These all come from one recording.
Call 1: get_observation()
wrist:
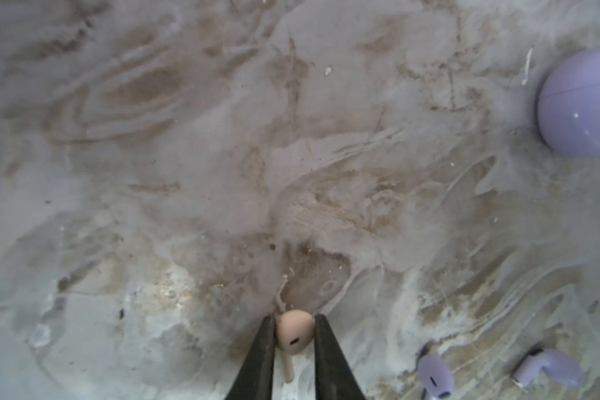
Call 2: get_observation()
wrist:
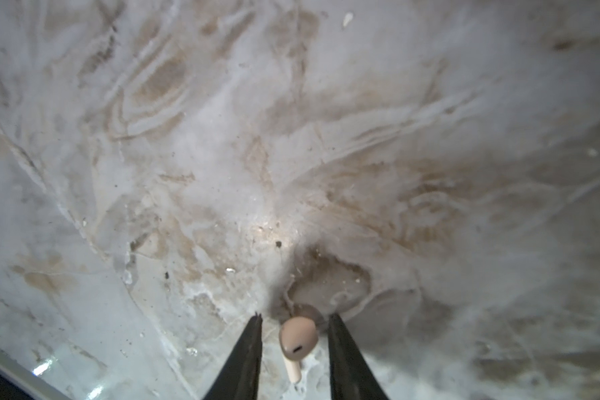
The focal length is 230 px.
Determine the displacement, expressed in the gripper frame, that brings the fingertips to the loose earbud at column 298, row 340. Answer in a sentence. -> The arm brings its fingertips to the loose earbud at column 298, row 340 by translating the gripper 0.2cm right, 0.3cm down and 0.3cm back.
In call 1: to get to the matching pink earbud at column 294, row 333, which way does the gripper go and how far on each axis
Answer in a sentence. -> Expressed in the hand's own frame, the displacement to the matching pink earbud at column 294, row 333 is 0.0cm right, 0.3cm down and 0.0cm back.
